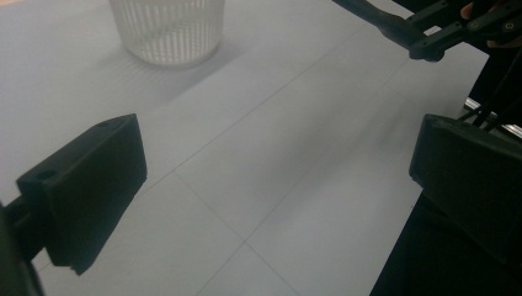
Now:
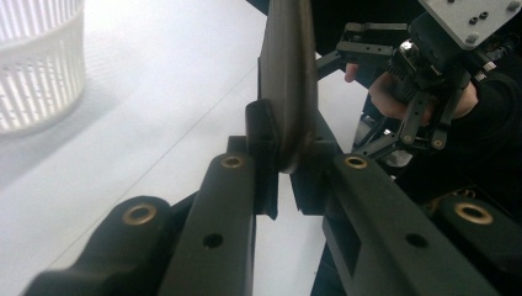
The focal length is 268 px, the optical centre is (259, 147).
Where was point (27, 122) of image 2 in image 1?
[187, 58]
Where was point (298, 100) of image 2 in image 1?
moved
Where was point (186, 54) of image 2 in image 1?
[295, 20]
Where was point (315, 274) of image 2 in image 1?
[412, 207]
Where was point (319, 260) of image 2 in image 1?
[417, 197]
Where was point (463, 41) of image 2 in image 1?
out of view
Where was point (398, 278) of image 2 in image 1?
on the gripper
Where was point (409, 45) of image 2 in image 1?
out of view
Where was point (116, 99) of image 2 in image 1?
[242, 49]
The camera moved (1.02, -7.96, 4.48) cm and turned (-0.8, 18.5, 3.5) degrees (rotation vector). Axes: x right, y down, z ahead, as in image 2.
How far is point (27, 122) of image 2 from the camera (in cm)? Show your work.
In image 1: (187, 58)
Lens distortion: small
Corrected for the turn = (187, 58) rotated by (0.8, -18.5, -3.5) degrees = (74, 47)
Parallax in y = 47 - 122 = -75 px
Pixels from centre = 47 - 147 = -100 px
Depth = (focal length · move down - pixels from centre · move ahead) / parallax = (268 · (-7.96) - (-100) · 4.48) / (-75) = (-2133.28 - (-448)) / (-75) = -1685.28 / (-75) = 22.5 cm
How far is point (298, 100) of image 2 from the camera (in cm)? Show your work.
In image 1: it moved, so can't triangulate
Depth ≈ 7.5 cm
